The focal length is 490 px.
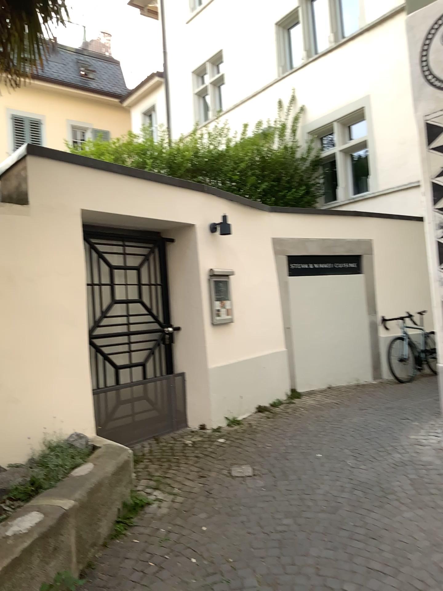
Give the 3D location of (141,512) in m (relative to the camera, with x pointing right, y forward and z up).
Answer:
(-0.53, 3.23, -1.43)

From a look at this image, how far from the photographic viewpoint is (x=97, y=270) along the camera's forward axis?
4.62 m

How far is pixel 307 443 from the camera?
450cm

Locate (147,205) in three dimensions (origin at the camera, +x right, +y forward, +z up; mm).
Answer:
(-690, 4562, 814)

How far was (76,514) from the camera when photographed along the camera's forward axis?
2.58m

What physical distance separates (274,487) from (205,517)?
0.64m

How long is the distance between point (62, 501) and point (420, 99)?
15.5 feet

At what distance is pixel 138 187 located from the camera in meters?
4.49

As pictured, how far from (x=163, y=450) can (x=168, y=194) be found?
7.89 ft

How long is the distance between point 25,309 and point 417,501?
300 cm

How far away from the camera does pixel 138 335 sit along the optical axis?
16.4ft

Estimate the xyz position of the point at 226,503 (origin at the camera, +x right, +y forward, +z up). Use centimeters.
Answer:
(3, 337, -143)

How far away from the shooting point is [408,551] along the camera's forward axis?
270 cm

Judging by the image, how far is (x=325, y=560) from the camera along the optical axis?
2.64 m

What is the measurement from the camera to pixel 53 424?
3.62 metres

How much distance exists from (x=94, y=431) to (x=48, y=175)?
6.66ft

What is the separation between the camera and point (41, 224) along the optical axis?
3686 mm

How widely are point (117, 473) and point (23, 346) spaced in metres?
1.13
